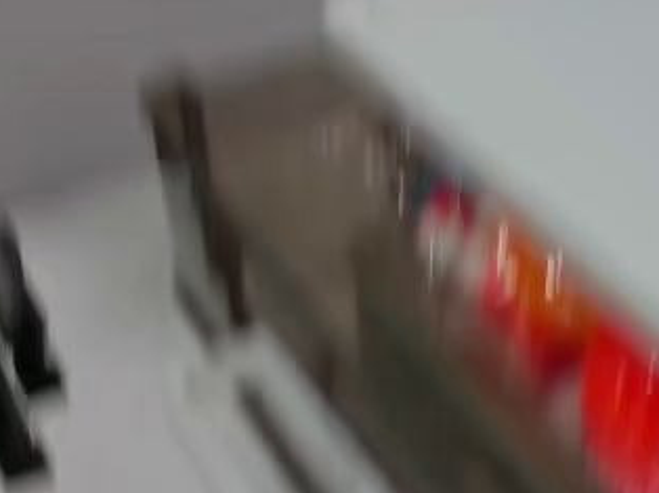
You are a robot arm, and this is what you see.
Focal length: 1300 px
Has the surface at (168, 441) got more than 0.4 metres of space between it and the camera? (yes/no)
yes
